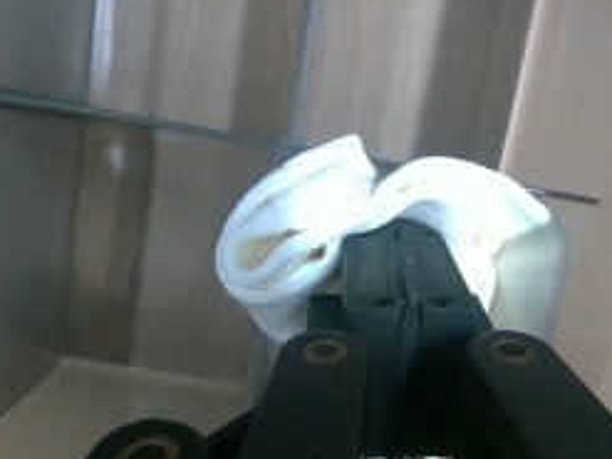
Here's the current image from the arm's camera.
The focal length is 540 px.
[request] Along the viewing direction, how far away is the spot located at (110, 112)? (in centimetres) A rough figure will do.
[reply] Roughly 14 cm from the viewpoint.
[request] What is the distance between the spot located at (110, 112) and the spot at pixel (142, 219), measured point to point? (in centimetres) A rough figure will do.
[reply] I'd say 3 cm.
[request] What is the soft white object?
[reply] A folded piece of cloth
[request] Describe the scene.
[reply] A black gripper is holding a folded white cloth in its closed jaws. Behind it are clear or glossy panels with dark thin edges, over a wood-grain surface. A pale beige surface runs along the right side.
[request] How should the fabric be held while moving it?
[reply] Keep a firm pinch on the bunched fold and move slowly so the loose parts don't snag on the nearby edges.
